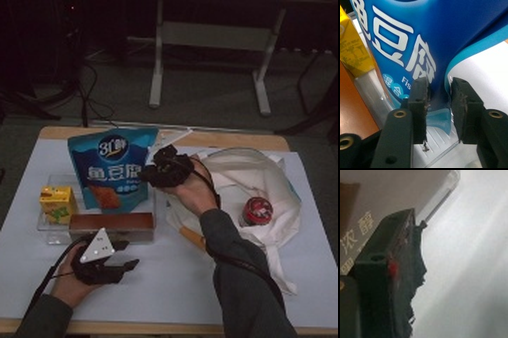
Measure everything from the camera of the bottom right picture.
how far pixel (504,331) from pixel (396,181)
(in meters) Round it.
0.07 meters
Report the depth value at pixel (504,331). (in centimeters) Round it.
11 centimeters
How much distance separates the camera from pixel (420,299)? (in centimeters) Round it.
12 centimeters
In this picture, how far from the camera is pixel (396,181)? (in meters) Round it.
0.11 meters
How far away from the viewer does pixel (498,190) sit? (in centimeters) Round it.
15 centimeters
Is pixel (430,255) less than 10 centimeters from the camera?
no
